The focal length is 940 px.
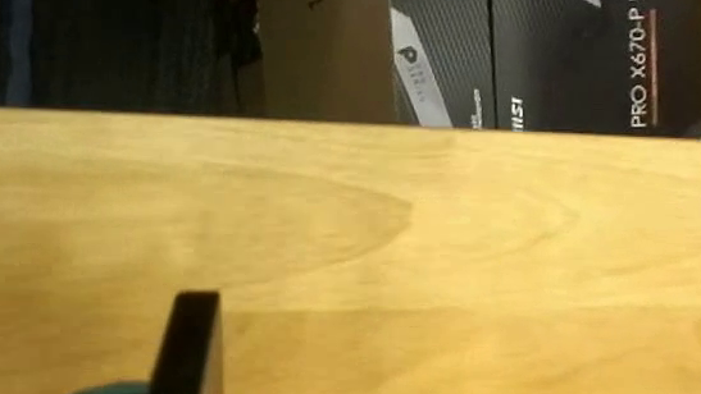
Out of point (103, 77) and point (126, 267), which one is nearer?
point (126, 267)

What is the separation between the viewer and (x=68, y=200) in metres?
0.326

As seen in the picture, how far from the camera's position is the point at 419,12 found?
1068mm

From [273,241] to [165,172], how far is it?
0.048m

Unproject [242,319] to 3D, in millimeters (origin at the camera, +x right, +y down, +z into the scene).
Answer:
(-40, 46, 347)

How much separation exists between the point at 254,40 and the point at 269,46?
0.187 feet

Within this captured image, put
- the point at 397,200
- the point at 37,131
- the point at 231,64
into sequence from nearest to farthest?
the point at 37,131
the point at 397,200
the point at 231,64

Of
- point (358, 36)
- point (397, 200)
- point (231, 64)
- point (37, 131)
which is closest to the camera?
point (37, 131)

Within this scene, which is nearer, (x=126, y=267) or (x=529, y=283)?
(x=126, y=267)

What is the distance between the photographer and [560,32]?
1.118 meters

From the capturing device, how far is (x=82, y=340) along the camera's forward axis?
325mm

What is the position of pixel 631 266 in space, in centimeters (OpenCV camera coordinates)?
(11.9, 3.0, 40.5)

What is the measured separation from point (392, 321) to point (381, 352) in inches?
0.51

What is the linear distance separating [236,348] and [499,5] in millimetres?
826

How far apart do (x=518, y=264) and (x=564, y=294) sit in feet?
0.083

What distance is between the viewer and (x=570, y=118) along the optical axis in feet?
3.668

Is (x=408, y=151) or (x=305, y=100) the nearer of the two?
(x=408, y=151)

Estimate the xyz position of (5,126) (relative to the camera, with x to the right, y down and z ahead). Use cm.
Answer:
(-11.8, -2.4, 32.0)

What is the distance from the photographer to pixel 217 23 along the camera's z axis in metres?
1.154

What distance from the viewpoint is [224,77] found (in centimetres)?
113.6

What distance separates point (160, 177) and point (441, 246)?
0.374 feet

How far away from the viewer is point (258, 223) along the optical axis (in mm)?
350

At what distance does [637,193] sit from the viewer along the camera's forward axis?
1.335 feet
